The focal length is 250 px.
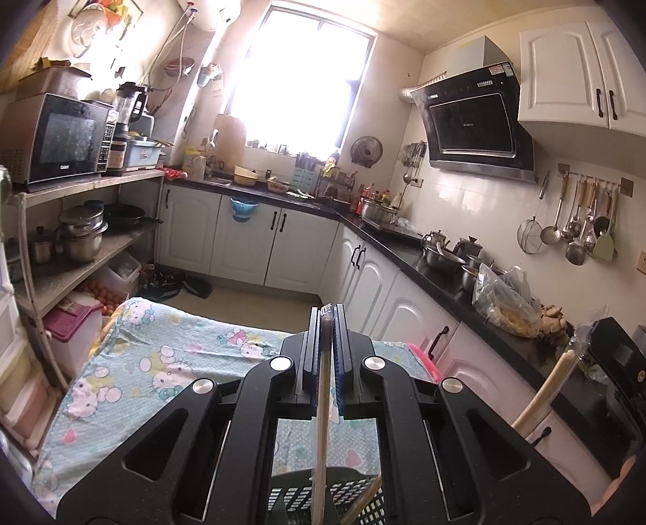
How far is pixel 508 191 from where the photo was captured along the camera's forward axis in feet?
3.293

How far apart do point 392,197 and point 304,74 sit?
4.721 feet

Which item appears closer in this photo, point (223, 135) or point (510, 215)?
point (510, 215)

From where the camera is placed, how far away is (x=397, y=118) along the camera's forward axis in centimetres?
206.0

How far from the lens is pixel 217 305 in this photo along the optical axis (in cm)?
152.9

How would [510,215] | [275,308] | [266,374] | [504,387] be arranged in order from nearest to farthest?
[266,374] → [504,387] → [510,215] → [275,308]

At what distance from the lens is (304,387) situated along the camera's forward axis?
71 mm

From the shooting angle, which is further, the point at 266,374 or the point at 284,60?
the point at 284,60

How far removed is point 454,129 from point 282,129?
1.446 metres

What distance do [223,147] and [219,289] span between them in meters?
1.166

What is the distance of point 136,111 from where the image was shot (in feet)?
2.527

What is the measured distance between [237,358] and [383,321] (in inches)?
28.24

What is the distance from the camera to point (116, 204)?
3.800ft

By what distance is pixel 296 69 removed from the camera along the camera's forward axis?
5.994 ft

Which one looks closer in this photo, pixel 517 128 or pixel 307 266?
pixel 517 128

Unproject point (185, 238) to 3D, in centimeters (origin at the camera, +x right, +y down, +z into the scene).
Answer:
(-94.3, -13.4, 152.2)

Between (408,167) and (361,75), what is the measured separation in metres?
1.068

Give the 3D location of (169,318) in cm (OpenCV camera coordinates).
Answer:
(-33.5, 13.3, 45.9)

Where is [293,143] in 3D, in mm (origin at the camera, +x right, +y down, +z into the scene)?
(-264, -1026, 2062)

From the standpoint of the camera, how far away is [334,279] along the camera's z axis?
166.1cm

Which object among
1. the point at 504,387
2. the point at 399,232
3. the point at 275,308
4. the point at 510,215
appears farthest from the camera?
the point at 275,308

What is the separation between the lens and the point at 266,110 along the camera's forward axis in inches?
75.20

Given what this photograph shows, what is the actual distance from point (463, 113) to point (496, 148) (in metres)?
0.292
